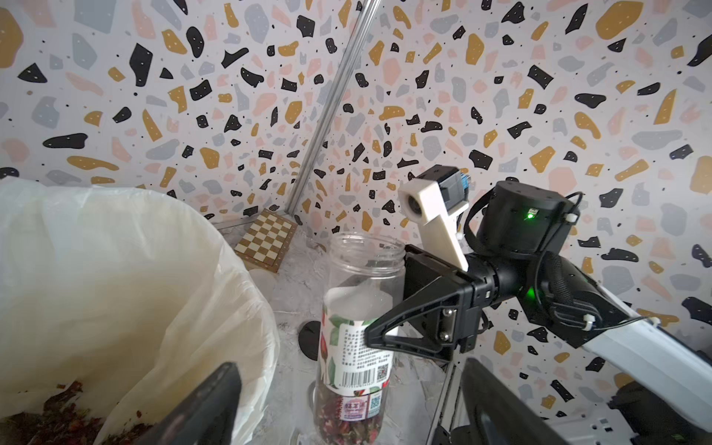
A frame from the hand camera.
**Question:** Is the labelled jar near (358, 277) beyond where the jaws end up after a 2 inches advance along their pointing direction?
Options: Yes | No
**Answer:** Yes

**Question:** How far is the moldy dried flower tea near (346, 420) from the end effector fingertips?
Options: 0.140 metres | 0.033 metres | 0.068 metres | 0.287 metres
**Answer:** 0.140 metres

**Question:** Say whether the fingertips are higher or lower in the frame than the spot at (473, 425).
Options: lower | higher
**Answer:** higher

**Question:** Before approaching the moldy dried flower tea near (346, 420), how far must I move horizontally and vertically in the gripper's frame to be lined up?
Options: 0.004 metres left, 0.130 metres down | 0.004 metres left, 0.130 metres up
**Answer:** 0.004 metres left, 0.130 metres down

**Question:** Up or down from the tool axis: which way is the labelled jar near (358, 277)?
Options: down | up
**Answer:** down

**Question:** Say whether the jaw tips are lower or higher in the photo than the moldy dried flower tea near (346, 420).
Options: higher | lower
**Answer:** higher

